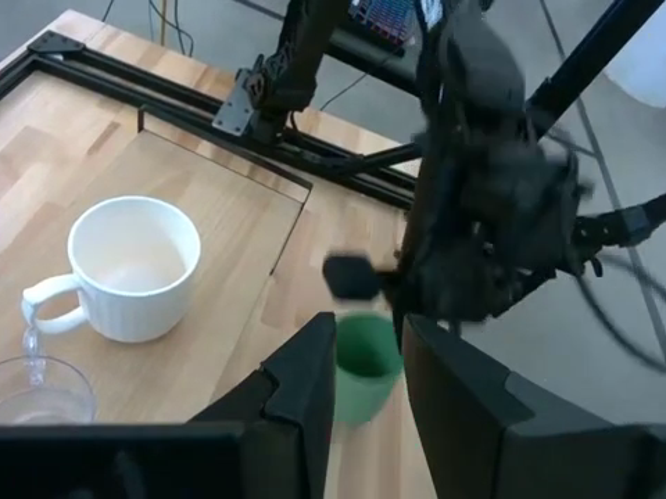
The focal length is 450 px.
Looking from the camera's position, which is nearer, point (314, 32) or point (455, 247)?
point (455, 247)

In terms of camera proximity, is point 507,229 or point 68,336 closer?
point 507,229

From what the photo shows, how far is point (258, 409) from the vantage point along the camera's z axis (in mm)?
61

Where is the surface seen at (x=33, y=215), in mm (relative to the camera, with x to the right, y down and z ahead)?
(-388, -44, 575)

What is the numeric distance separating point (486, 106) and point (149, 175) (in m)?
0.522

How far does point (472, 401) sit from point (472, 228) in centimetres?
31.4

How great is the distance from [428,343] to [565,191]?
1.031 feet

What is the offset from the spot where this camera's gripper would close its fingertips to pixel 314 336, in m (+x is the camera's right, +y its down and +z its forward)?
(-0.013, -0.003, -0.019)

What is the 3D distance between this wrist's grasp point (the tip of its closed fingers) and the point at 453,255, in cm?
27.9

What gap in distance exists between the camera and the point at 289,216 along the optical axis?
740 mm

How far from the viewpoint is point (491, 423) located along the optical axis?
6.1 cm

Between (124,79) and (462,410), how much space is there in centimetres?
85.5

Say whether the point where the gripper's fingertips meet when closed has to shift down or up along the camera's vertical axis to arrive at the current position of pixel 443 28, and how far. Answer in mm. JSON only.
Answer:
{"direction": "up", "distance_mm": 206}

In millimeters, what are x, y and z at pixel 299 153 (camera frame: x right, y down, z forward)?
(-58, -165, 769)

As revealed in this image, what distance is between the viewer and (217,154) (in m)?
0.756

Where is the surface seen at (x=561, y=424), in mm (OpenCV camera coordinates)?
(30, 23, 58)

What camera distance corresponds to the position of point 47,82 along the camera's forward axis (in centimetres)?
71.4

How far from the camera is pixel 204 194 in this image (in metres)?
0.703

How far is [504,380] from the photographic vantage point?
0.234 ft

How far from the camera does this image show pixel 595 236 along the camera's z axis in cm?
76.4

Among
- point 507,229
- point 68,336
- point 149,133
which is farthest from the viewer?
point 149,133

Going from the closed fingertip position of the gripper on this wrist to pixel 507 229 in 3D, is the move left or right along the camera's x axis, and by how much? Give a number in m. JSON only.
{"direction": "right", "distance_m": 0.126}

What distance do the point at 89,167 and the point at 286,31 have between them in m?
0.346

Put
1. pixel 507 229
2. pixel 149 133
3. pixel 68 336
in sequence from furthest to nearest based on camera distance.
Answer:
pixel 149 133 → pixel 68 336 → pixel 507 229

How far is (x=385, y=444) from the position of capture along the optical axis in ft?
1.911

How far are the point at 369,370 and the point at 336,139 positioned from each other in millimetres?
507
